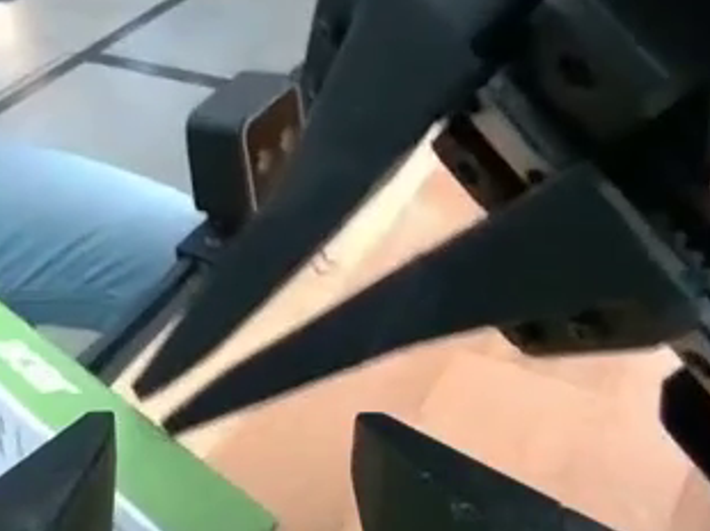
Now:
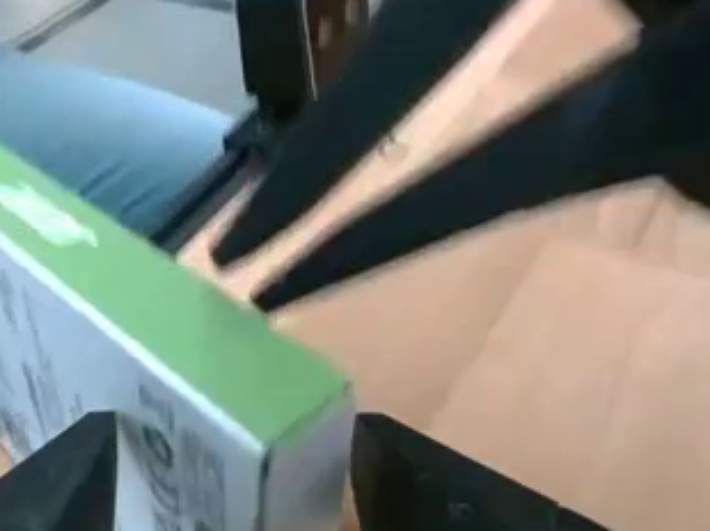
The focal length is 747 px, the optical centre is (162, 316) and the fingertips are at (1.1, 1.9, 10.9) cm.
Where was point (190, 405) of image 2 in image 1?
out of view
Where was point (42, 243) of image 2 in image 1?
[31, 391]
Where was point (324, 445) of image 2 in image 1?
out of view
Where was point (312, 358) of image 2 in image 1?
[247, 505]
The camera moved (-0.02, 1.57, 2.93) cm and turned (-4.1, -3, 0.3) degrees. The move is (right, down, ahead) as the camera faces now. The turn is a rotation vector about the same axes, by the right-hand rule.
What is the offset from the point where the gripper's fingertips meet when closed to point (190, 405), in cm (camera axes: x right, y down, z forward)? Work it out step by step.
Match in image 1: out of view, so can't triangulate
Depth ≈ 9.1 cm
Right of the camera = (x − centre x) × depth / focal length = (190 − 162) × 9.1 / 747 = 0.3 cm
Down from the camera = (y − centre y) × depth / focal length = (405 − 316) × 9.1 / 747 = 1.1 cm
Offset = (right, down, depth) − fingertips = (0.3, 1.1, 9.1) − (1.1, 1.9, 10.9) = (-0.8, -0.8, -1.8) cm
Between the fingers? maybe
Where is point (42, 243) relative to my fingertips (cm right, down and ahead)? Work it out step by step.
Match in image 1: (31, 391)
Lens distortion: small
With the camera's turn undone = (31, 391) rotated by (4.1, 3, -0.3) degrees = (72, 337)
Shift in y = 337 − 243 = 94 px
Pixels from centre = 337 − 316 = 21 px
Depth = (focal length × move down − pixels from centre × move ahead) / shift = (747 × 1.57 − 21 × 2.93) / 94 = (1172.79 − 61.53) / 94 = 1111.26 / 94 = 11.8 cm
Right of the camera = (x − centre x) × depth / focal length = (42 − 162) × 11.8 / 747 = -1.9 cm
Down from the camera = (y − centre y) × depth / focal length = (243 − 316) × 11.8 / 747 = -1.2 cm
Offset = (right, down, depth) − fingertips = (-1.9, -1.2, 11.8) − (1.1, 1.9, 10.9) = (-3.0, -3.1, 0.9) cm
Between the fingers? no
